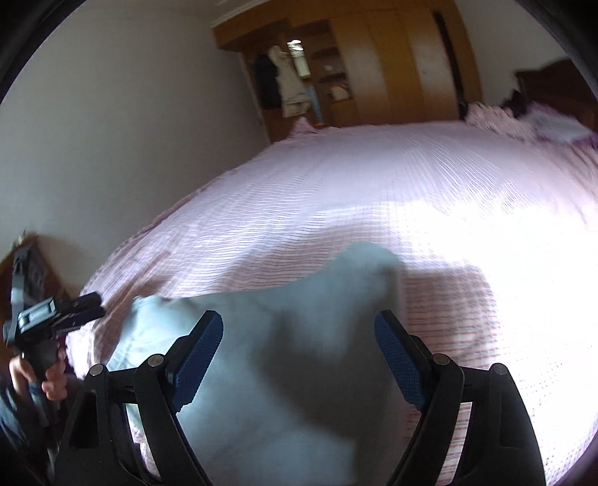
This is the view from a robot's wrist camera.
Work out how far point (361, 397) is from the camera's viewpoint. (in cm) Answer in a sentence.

Point (361, 397) sits about 12.4 centimetres away.

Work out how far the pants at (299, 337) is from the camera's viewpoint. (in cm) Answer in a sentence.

The pants at (299, 337) sits about 17.3 centimetres away.

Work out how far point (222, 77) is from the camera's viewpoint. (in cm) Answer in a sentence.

Point (222, 77) sits about 211.5 centimetres away.

